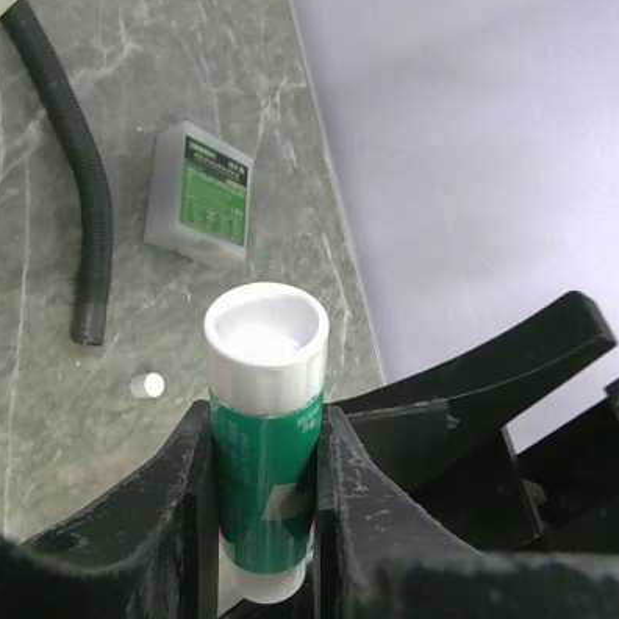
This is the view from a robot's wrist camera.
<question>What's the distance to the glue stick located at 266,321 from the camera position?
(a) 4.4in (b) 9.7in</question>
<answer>a</answer>
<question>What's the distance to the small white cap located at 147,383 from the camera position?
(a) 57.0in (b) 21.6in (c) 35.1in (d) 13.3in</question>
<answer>b</answer>
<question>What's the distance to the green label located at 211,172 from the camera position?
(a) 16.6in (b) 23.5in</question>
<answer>b</answer>
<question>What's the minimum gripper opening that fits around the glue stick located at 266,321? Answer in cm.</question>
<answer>1.7cm.</answer>
